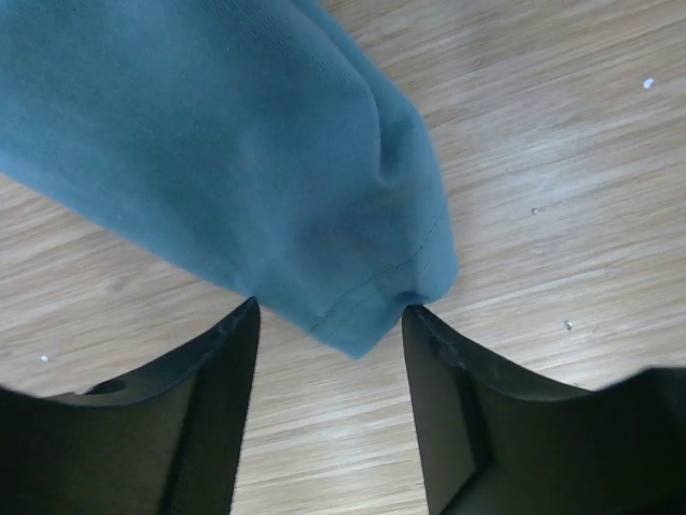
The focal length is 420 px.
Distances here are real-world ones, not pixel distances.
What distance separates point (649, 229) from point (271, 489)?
0.193 meters

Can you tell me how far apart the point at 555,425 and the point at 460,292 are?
0.102m

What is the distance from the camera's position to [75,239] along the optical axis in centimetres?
14.7

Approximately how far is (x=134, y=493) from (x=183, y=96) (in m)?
0.101

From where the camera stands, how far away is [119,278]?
0.502 ft

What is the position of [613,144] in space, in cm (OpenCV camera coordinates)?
(8.1, -3.5, 12.5)

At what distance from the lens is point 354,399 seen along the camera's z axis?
0.174m

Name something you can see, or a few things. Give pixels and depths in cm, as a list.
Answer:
- shirt [268,161]: 12.9 cm

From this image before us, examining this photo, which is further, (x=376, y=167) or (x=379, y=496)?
(x=379, y=496)

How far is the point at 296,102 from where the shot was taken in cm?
11.9

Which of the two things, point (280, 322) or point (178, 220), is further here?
point (280, 322)

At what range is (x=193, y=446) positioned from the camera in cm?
8.0

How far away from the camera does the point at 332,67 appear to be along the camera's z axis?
4.47 inches

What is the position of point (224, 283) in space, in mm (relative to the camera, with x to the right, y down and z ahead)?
(-42, 9, 150)

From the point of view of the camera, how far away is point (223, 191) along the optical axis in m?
0.134

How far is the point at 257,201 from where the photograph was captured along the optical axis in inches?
5.30

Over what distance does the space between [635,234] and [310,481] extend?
0.559 ft

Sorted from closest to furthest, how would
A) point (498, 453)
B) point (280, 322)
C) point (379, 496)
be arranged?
point (498, 453) → point (280, 322) → point (379, 496)
